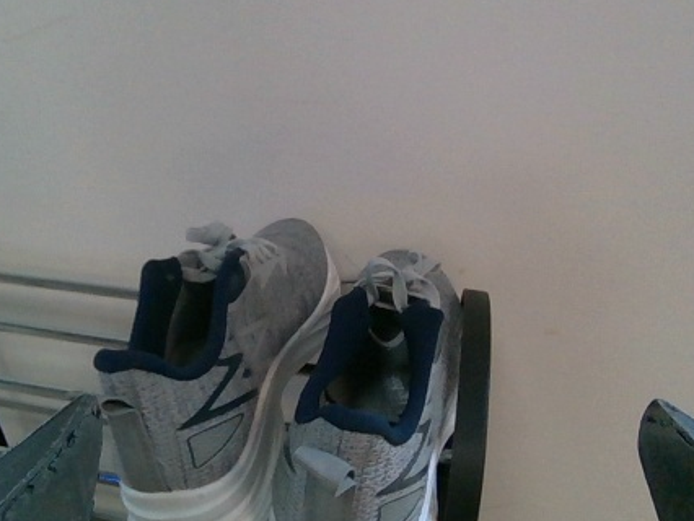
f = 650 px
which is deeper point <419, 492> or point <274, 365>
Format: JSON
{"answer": "point <274, 365>"}
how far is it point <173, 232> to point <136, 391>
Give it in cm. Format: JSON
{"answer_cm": 30.5}
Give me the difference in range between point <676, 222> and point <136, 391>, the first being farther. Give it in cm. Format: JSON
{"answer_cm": 21.5}
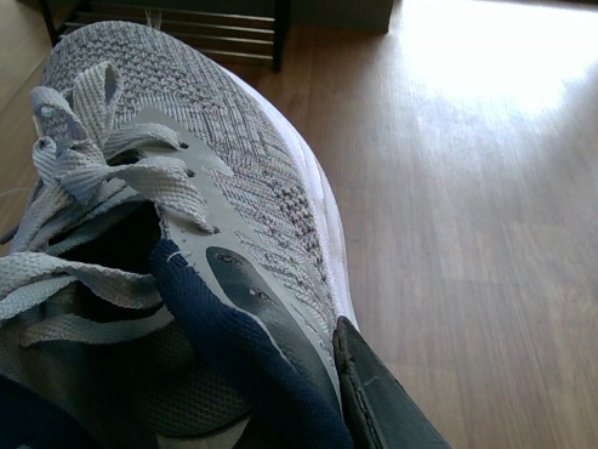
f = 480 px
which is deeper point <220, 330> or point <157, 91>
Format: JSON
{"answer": "point <157, 91>"}
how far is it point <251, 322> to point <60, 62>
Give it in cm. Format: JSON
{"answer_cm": 14.0}
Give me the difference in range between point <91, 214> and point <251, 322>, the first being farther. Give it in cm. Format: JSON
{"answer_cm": 4.2}
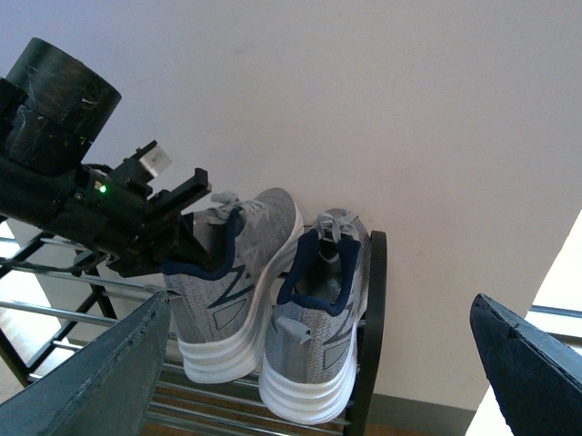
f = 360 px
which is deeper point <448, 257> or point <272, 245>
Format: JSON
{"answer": "point <448, 257>"}
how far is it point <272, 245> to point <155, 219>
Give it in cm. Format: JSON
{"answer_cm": 12.8}
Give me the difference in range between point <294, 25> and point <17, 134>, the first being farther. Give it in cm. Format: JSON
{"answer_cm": 20.0}
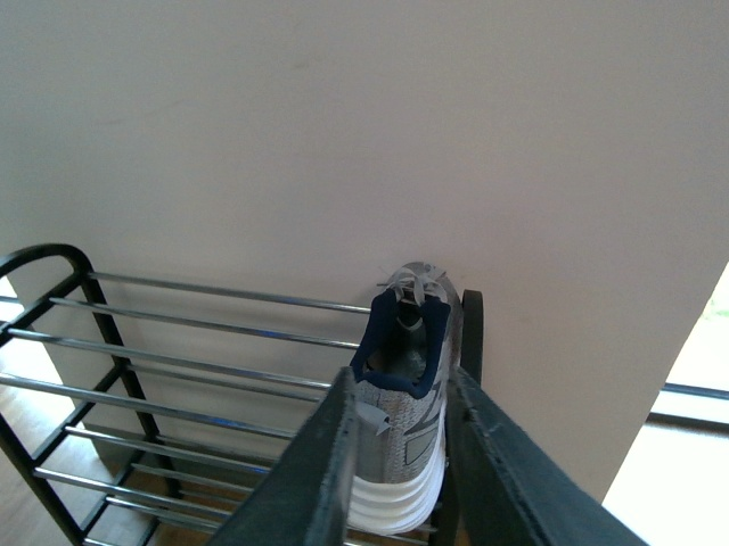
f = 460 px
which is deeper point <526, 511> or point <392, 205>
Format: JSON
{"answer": "point <392, 205>"}
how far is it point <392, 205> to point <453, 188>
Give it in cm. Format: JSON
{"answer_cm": 6.9}
